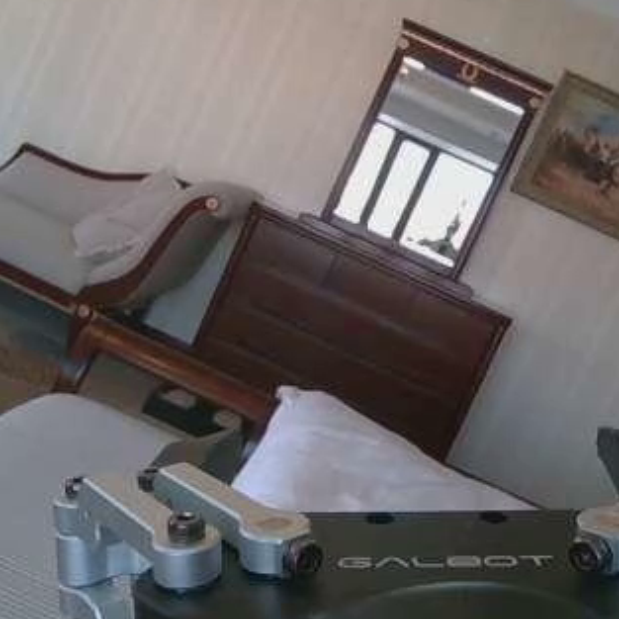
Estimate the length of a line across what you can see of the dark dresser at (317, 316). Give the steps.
True size ≈ 112.4 cm
Edge pixels: (224, 276), (477, 385)
Apparent size = √((477 - 224)² + (385 - 276)²) = 275 px
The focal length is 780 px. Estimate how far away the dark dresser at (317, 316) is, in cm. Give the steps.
Depth = focal length · true size / apparent size = 780 · 112.4 / 275 = 318.8 cm
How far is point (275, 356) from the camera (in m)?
3.212
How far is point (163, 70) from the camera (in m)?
3.629
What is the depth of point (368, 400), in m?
3.212
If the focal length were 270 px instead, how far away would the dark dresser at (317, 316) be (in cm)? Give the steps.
Depth = focal length · true size / apparent size = 270 · 112.4 / 275 = 110.4 cm
